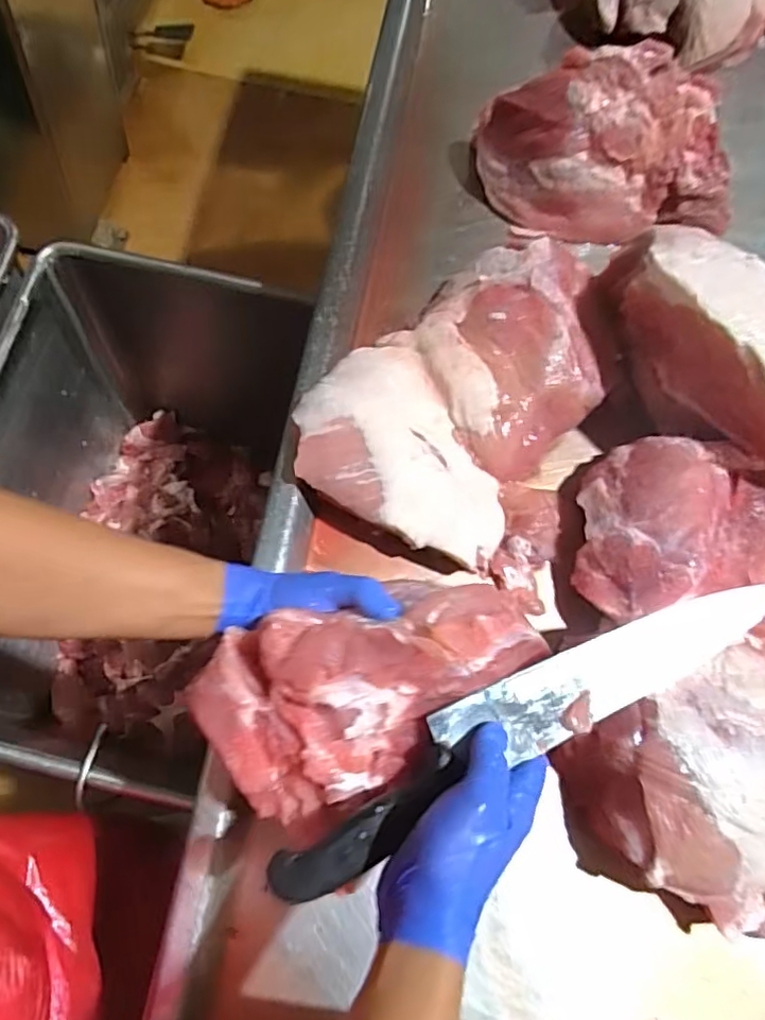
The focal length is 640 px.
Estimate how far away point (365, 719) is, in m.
0.38
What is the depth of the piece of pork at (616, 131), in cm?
64.4
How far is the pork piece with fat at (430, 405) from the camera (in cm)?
57.3
